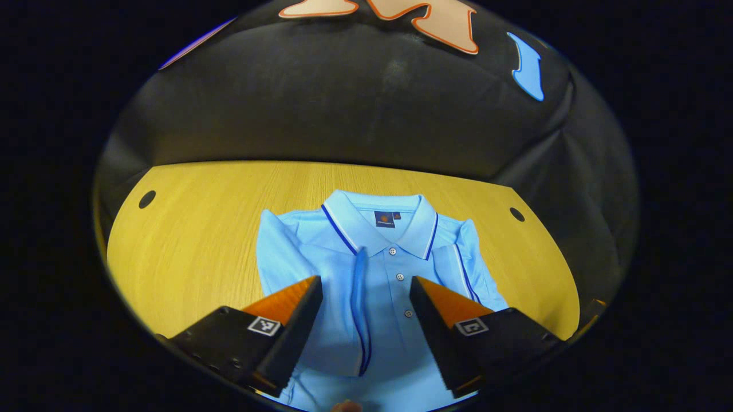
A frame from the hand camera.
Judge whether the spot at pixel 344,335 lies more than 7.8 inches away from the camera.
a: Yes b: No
b

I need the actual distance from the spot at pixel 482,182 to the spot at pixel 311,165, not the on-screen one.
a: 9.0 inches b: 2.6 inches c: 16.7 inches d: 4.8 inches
c

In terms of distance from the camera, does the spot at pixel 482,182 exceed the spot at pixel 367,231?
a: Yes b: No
a

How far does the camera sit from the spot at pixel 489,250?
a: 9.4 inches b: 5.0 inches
a

